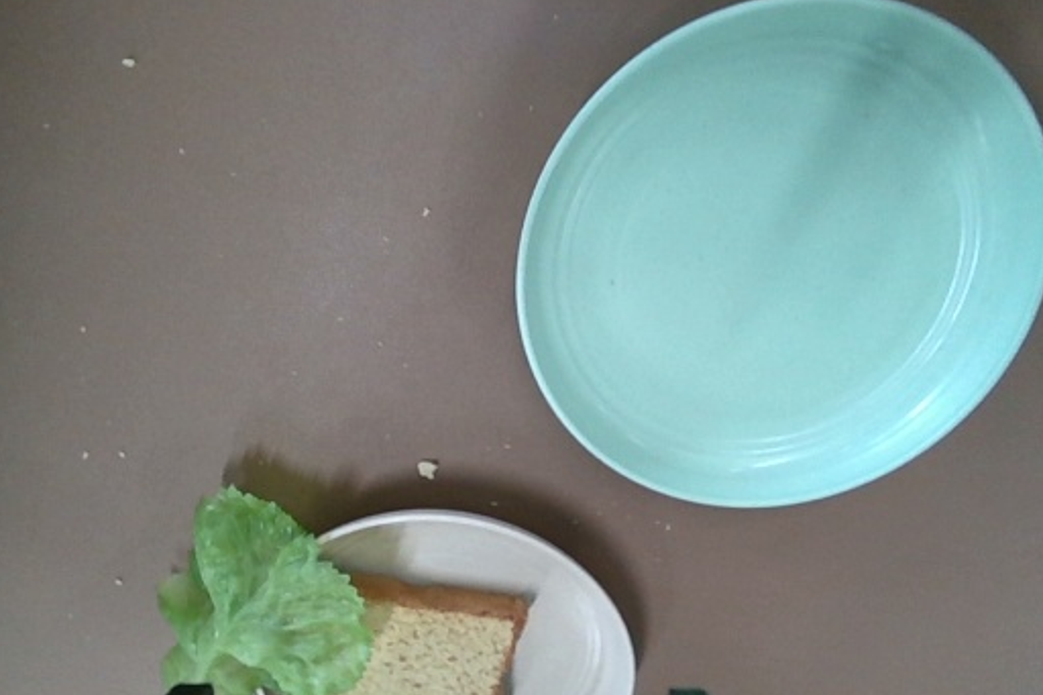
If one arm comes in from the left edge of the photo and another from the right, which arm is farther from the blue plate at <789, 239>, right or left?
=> Left
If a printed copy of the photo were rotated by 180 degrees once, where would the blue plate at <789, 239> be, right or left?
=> Left
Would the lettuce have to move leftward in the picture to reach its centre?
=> No
